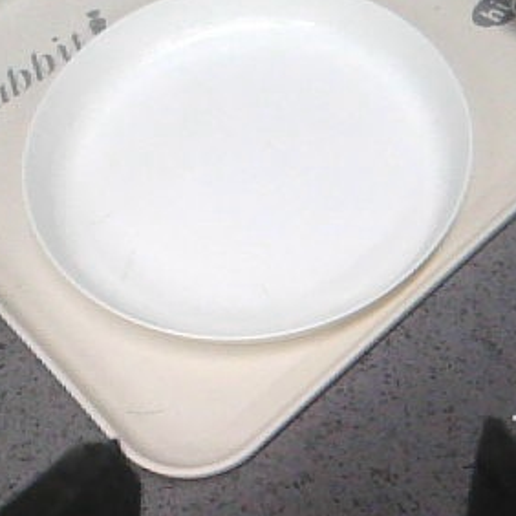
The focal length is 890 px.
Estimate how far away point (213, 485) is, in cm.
32.1
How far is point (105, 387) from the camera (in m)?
0.340
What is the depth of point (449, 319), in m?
0.346
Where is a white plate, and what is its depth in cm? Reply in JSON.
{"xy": [249, 158], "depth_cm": 38.5}
